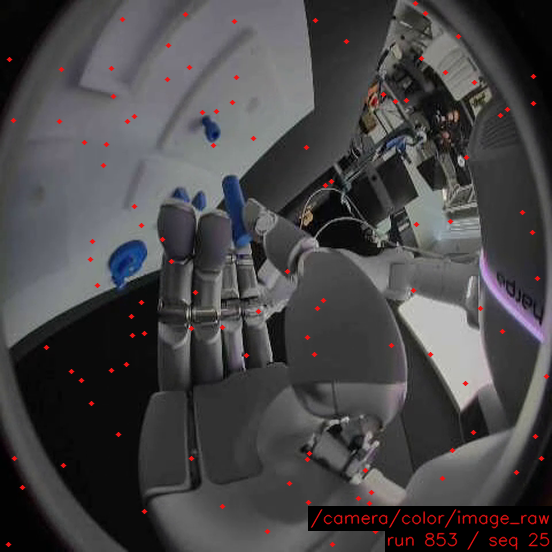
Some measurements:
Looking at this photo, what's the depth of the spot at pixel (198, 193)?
0.19 metres
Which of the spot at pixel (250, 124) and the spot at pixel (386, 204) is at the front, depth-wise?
the spot at pixel (250, 124)
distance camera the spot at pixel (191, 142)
0.12 metres
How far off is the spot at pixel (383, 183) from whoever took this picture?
0.87 metres
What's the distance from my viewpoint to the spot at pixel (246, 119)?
0.14 metres
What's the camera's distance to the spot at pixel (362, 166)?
0.91 metres
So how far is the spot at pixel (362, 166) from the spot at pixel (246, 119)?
1.14 metres
